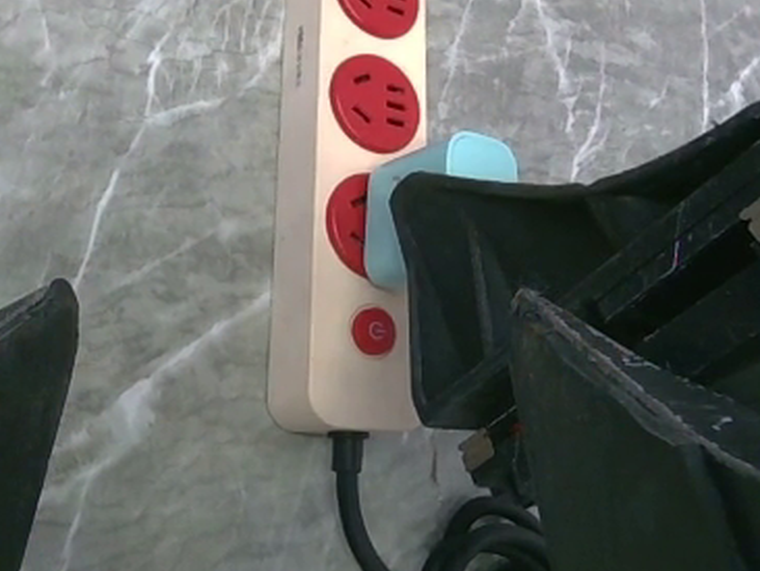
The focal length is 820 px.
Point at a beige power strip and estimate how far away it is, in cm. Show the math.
Position in the image: (356, 40)
Opposite edges: (280, 106), (424, 110)
Apparent size = sqrt((424 - 280)^2 + (110 - 106)^2) = 144 px
True size ≈ 5.1 cm
Distance = focal length * true size / apparent size = 820 * 5.1 / 144 = 29.0 cm
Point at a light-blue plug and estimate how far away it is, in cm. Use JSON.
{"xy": [476, 156], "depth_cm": 23.9}
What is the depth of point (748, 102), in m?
0.462
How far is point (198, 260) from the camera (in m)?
0.269
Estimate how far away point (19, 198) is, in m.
0.245
